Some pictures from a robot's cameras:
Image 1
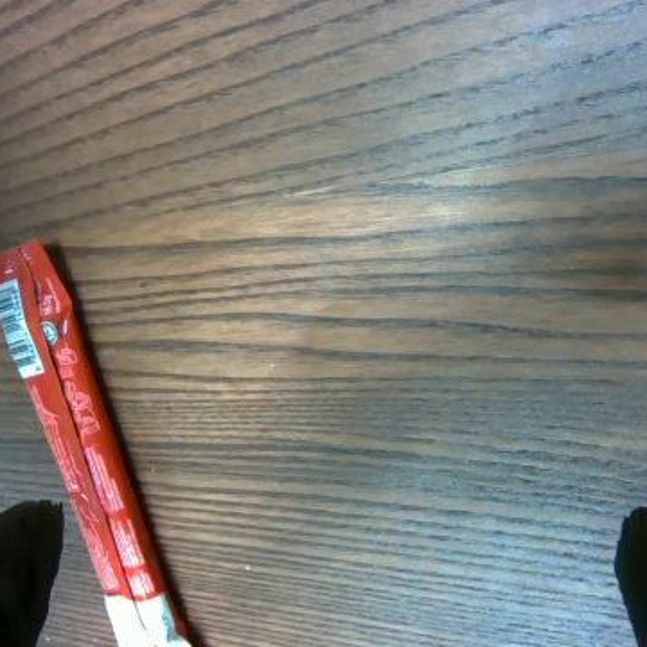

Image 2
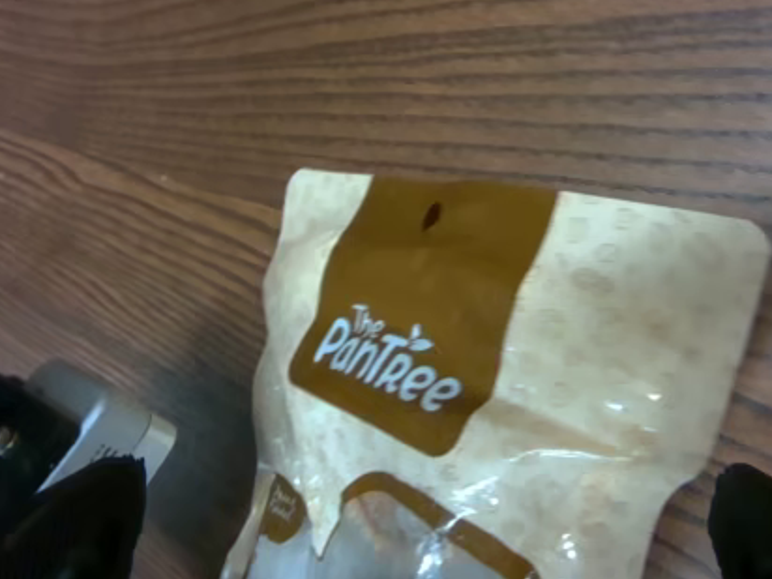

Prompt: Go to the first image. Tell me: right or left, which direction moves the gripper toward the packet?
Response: Left.

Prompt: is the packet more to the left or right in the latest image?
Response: Right.

